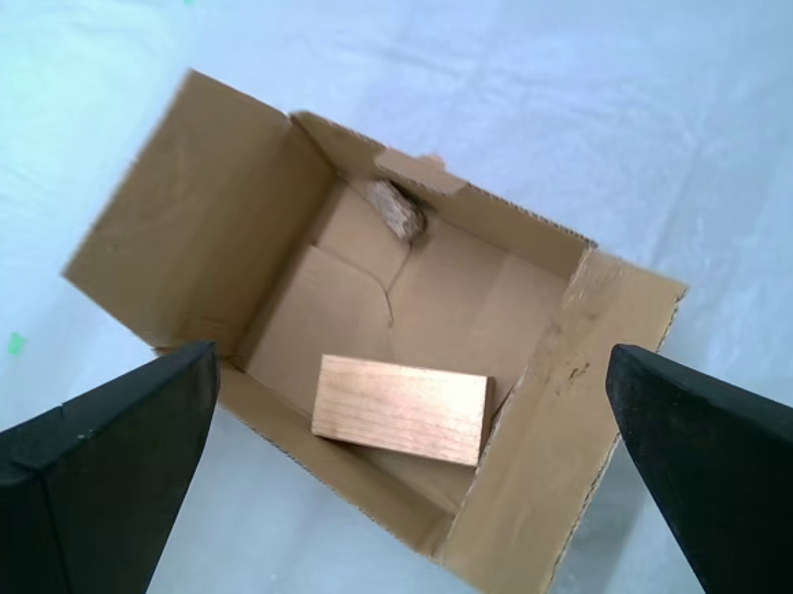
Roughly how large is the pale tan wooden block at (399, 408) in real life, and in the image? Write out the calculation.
Actual size ≈ 12.6 cm
Edges: (316, 397), (484, 421)
Apparent size = √((484 - 316)² + (421 - 397)²) = 170 px
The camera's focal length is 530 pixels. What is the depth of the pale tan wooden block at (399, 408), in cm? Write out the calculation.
Depth = focal length × actual size / apparent size = 530 × 12.6 / 170 = 39.3 cm
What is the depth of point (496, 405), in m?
0.394
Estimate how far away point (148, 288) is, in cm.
35.9
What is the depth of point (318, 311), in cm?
45.6
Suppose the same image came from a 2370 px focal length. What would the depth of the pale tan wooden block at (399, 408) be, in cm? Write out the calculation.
Depth = focal length × actual size / apparent size = 2370 × 12.6 / 170 = 175.7 cm
